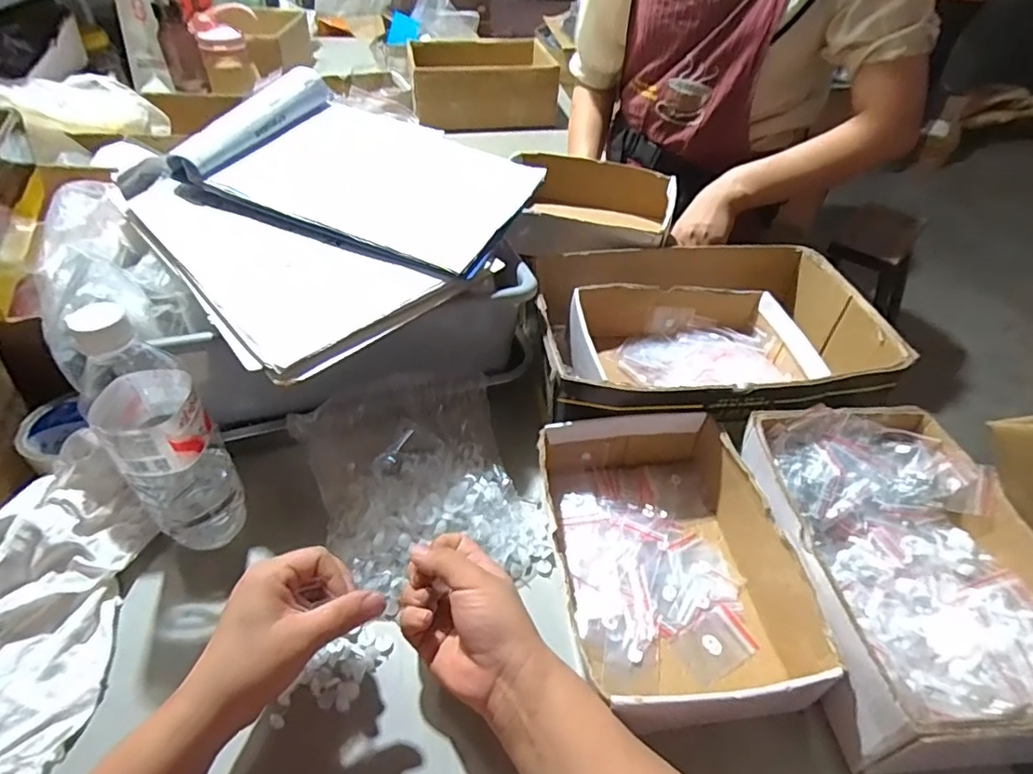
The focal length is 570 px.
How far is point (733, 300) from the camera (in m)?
0.595
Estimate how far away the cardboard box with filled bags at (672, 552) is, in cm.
46.7
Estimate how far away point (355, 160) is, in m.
0.570
